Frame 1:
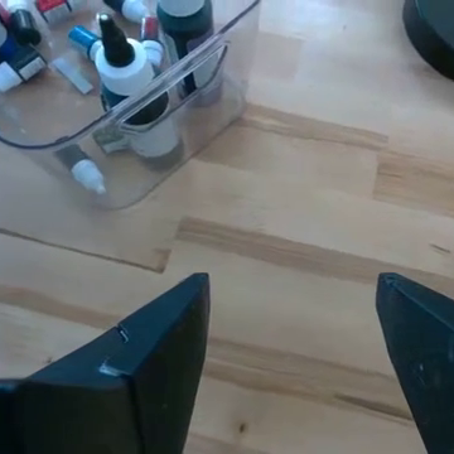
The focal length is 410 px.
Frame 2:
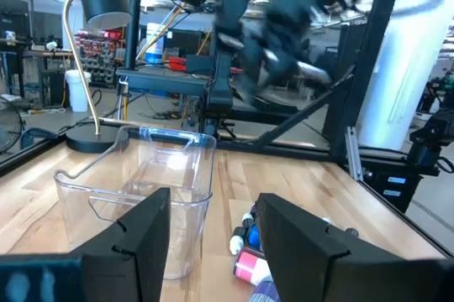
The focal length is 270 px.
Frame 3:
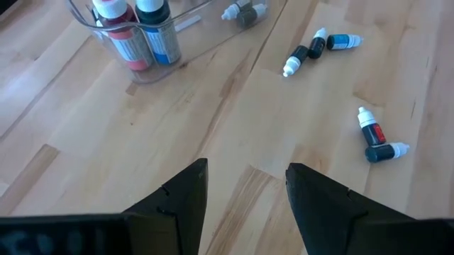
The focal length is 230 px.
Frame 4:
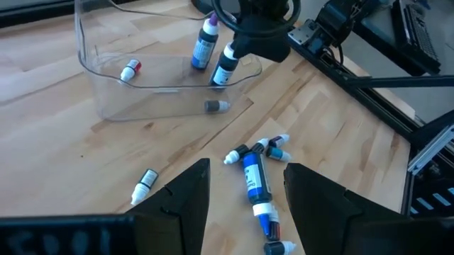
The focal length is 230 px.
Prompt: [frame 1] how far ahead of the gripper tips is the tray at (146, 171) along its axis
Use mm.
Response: 197

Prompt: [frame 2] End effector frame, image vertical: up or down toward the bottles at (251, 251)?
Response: down

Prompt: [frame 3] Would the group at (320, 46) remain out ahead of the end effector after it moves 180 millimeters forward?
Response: Yes

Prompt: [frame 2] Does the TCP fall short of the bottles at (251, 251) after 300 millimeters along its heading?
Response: No

